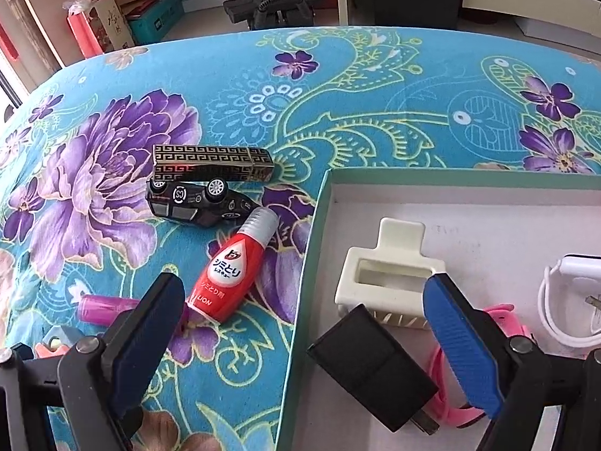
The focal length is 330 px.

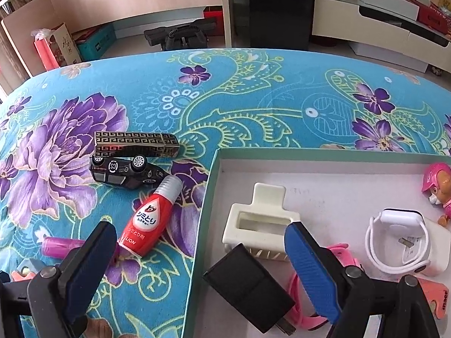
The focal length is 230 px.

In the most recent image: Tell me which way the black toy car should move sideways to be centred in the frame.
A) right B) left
A) right
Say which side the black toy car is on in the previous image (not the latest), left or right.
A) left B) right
A) left
